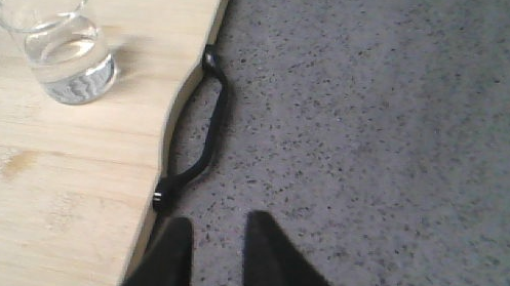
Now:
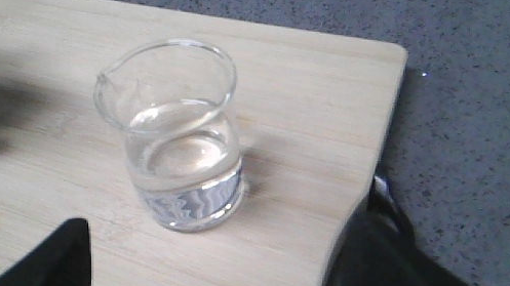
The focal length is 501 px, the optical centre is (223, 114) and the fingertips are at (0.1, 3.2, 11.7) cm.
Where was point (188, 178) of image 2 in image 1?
[71, 63]
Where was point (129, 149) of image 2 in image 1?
[30, 52]
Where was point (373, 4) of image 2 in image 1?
out of view
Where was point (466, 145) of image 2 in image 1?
[271, 26]
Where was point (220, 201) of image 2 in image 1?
[100, 81]
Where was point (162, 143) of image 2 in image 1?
[53, 47]
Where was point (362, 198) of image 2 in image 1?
[195, 66]
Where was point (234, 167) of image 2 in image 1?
[106, 58]
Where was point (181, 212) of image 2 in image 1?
[72, 91]
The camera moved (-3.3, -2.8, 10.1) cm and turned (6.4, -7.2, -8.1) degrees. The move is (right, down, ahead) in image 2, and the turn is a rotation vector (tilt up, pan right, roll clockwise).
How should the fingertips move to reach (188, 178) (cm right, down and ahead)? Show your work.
Match in image 1: (71, 63)
Lens distortion: small
With the camera's turn undone = (71, 63) rotated by (-6.4, 7.2, 8.1) degrees = (143, 104)
Disparity in y = 104 - 178 = -74 px
Pixels from centre = 104 - 114 = -10 px
Depth = (focal length * move down - pixels from centre * move ahead) / disparity = (501 * (-2.8) - (-10) * 10.1) / (-74) = (-1402.8 - (-101)) / (-74) = -1301.8 / (-74) = 17.6 cm
Right of the camera = (x - centre x) * depth / focal length = (188 - 223) * 17.6 / 501 = -1.2 cm
Down from the camera = (y - centre y) * depth / focal length = (178 - 114) * 17.6 / 501 = 2.2 cm
Offset = (right, down, depth) - fingertips = (-1.2, 2.2, 17.6) - (0.1, 3.2, 11.7) = (-1.3, -1.0, 5.9) cm
Would the fingertips close on that exact spot? no
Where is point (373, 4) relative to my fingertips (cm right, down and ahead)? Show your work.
Match in image 1: out of view, so can't triangulate
Depth by eye: about 32.8 cm
Right of the camera: about 9.7 cm
Down from the camera: about -7.1 cm
Offset = (right, down, depth) - fingertips = (9.7, -7.1, 32.8) - (0.1, 3.2, 11.7) = (9.6, -10.3, 21.1) cm
Would the fingertips close on that exact spot? no
